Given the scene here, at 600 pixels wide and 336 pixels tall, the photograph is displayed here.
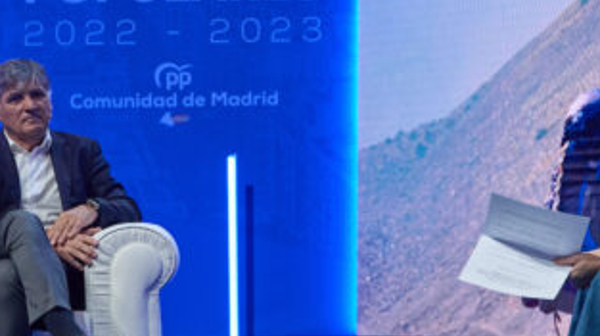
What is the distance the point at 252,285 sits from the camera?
620cm

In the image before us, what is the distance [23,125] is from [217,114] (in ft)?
7.97

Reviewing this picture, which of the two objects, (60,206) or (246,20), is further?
(246,20)

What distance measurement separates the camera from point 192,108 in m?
6.25

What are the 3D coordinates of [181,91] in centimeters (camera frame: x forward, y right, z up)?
(625, -54, 35)

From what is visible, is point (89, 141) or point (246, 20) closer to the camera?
point (89, 141)

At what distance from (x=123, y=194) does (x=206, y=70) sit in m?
2.42

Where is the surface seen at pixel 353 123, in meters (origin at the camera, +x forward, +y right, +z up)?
(6.17, 0.24, 0.20)

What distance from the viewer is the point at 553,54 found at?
219 inches

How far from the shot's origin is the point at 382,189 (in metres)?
6.02

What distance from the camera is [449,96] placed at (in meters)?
5.86

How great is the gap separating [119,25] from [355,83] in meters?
1.10

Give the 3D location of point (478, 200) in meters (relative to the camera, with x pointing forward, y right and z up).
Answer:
(5.78, 0.75, -0.14)

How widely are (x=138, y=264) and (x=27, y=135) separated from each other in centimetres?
56

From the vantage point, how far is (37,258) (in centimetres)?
344

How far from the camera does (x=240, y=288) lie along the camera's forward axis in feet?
20.4

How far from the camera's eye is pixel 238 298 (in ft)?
20.4

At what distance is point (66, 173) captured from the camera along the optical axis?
12.6 feet

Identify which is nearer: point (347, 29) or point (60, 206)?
point (60, 206)

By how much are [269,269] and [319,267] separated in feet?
0.74

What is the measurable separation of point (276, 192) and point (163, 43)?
853mm
